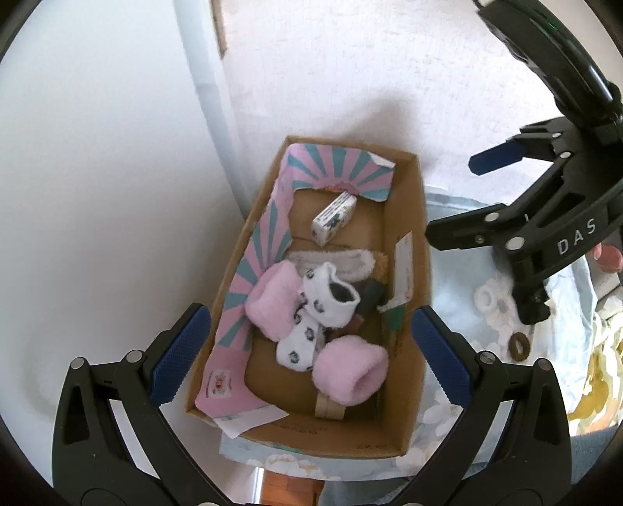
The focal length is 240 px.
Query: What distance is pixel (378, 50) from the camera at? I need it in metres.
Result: Somewhere near 0.163 metres.
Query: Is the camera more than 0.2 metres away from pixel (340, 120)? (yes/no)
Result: Yes
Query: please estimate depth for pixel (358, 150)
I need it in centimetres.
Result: Around 25.0 centimetres.
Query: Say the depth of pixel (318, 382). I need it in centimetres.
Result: Around 18.1 centimetres.
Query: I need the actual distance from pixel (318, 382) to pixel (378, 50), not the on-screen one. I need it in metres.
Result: Approximately 0.306 metres.
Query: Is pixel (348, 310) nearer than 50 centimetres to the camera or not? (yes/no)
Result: Yes
